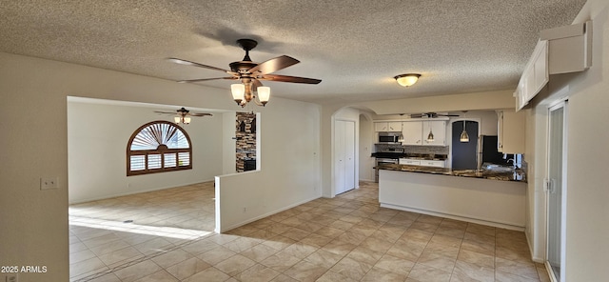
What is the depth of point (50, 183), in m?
2.62
